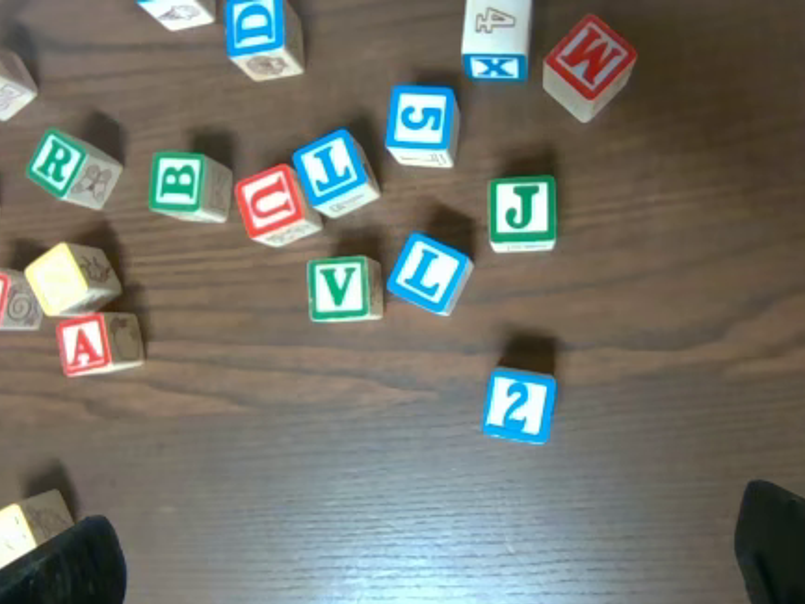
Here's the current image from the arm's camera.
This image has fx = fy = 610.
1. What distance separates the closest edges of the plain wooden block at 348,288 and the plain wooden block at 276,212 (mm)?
20
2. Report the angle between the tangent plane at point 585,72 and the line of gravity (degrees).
88
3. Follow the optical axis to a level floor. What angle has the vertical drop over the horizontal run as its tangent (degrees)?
78
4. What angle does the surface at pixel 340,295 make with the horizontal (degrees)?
0
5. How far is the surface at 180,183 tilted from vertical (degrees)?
90
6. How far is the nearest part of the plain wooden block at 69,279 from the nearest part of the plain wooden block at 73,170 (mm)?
22
